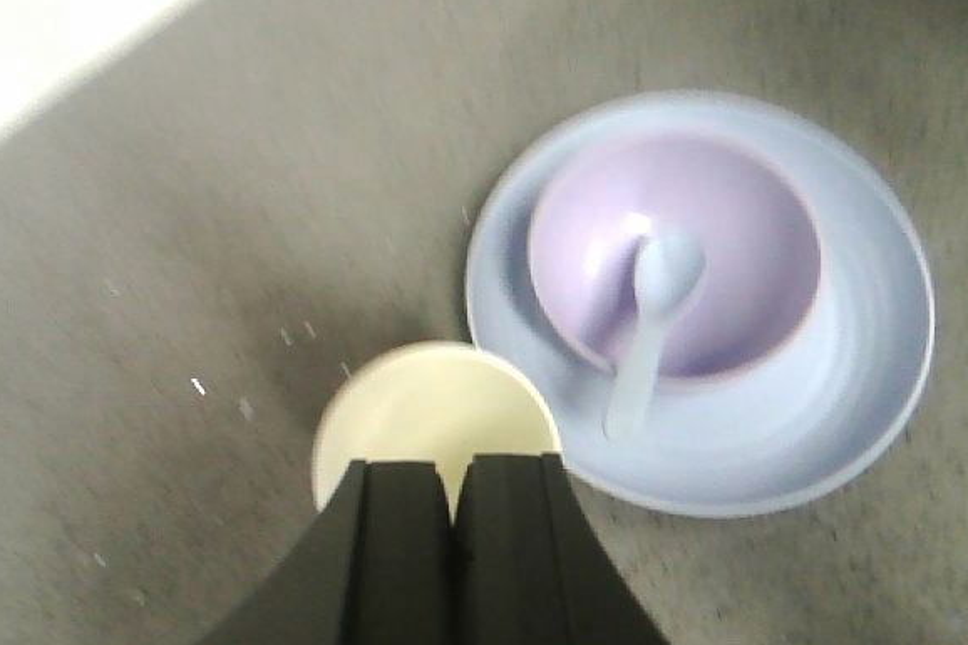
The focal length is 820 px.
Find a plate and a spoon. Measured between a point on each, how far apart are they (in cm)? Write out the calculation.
Plate: at (764, 441), depth ≈ 39.9 cm
Spoon: at (670, 260), depth ≈ 43.8 cm
Difference in the image plane ≈ 9.5 cm
Depth difference = 43.8 − 39.9 = 3.9 cm
Total distance = √(difference in the image plane² + depth difference²) = √(9.5² + 3.9²) = 10.3 cm
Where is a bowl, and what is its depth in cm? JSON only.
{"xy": [637, 185], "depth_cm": 43.4}
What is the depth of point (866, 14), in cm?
50.5
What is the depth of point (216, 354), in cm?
46.3
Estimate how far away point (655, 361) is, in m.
0.360
